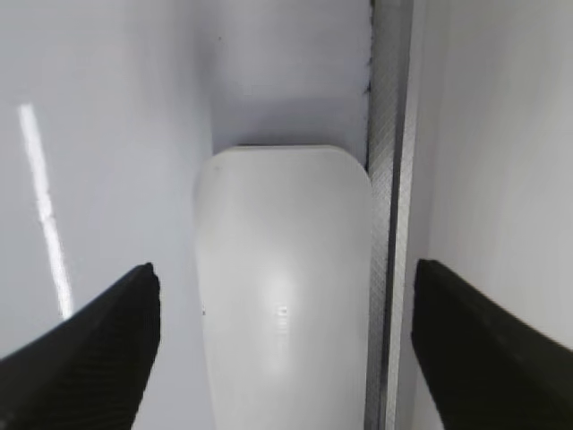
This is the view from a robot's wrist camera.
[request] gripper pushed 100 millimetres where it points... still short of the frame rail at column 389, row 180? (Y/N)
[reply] N.
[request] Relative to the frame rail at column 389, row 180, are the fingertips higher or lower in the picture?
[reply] Lower.
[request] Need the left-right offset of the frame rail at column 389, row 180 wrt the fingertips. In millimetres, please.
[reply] 42 millimetres right.
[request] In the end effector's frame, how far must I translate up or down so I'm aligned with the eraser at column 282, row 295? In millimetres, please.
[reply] 44 millimetres down.
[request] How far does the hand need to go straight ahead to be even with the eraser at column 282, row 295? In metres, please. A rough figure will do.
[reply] 0.06 metres.
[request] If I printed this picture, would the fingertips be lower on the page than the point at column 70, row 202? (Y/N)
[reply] Y.
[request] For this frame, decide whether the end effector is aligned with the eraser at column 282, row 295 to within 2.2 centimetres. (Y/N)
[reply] N.
